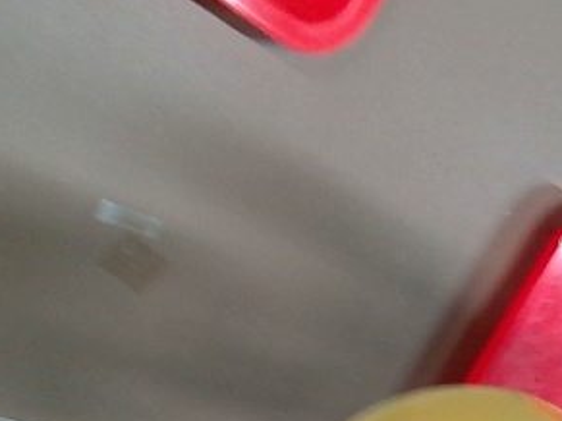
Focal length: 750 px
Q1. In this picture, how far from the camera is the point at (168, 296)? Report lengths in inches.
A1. approximately 16.8 in

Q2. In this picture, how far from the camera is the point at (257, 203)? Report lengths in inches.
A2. approximately 17.0 in

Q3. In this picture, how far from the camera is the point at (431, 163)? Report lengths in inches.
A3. approximately 18.8 in

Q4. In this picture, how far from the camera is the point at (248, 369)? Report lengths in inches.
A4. approximately 18.5 in

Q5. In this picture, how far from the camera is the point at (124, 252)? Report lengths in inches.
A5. approximately 16.0 in

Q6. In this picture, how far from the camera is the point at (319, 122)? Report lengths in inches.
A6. approximately 17.0 in

